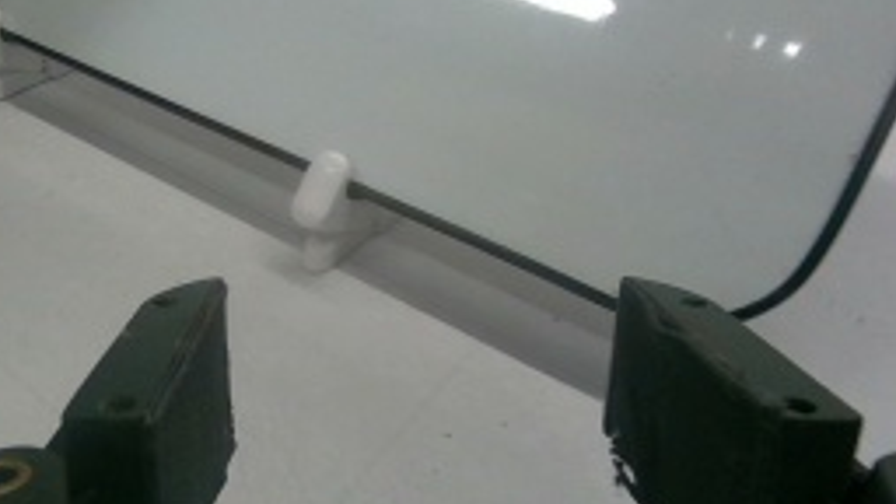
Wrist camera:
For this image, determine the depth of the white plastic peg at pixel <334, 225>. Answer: 219 mm from the camera.
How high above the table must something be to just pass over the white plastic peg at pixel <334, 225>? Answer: It reaches 34 mm.
